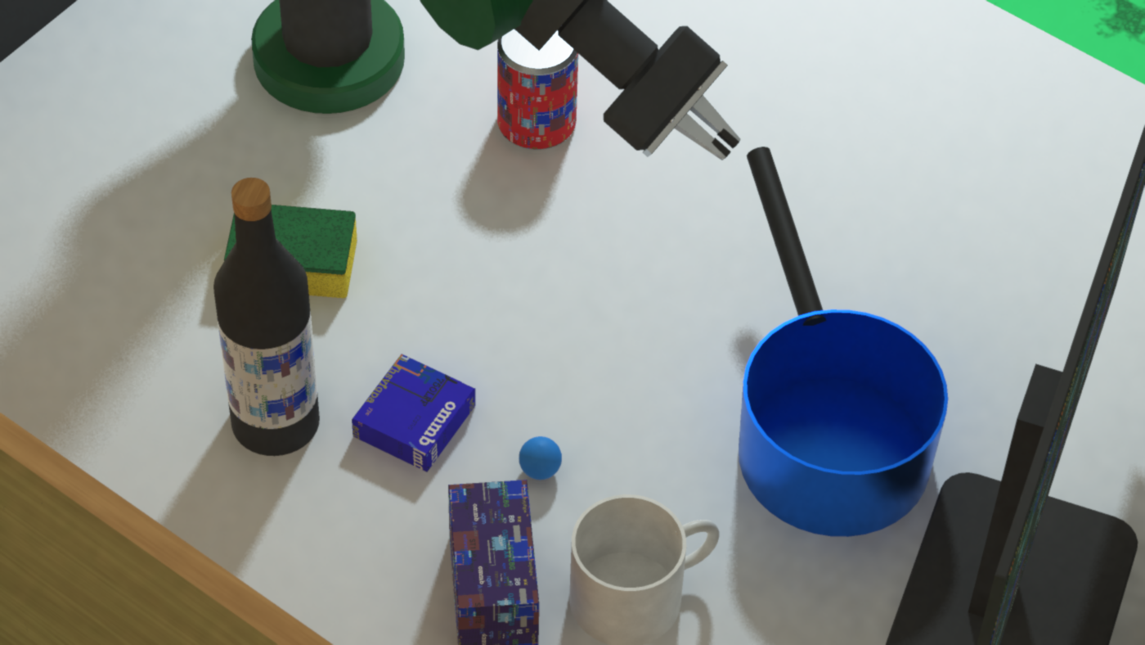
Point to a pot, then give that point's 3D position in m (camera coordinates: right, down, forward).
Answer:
(834, 403), at (0.227, 0.070, 2.396)

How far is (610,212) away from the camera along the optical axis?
2528 millimetres

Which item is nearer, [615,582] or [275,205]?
[615,582]

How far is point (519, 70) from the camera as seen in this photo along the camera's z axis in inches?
97.99

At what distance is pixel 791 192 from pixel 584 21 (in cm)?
48.1

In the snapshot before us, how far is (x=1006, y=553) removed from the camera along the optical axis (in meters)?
1.784

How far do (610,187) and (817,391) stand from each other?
0.964 ft

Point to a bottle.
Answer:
(266,332)

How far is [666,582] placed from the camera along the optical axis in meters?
2.190

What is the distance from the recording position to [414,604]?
7.437 feet

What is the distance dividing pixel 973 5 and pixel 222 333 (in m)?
0.872

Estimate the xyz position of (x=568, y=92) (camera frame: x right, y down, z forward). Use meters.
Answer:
(-0.004, -0.210, 2.524)

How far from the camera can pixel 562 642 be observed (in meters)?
2.248

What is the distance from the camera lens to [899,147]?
2584 millimetres

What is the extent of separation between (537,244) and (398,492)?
29.6 cm

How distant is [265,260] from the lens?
7.162ft

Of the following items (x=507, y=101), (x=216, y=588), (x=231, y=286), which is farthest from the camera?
(x=507, y=101)

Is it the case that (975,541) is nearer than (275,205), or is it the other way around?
(975,541)

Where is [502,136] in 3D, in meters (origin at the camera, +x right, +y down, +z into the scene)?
(-0.065, -0.174, 2.582)
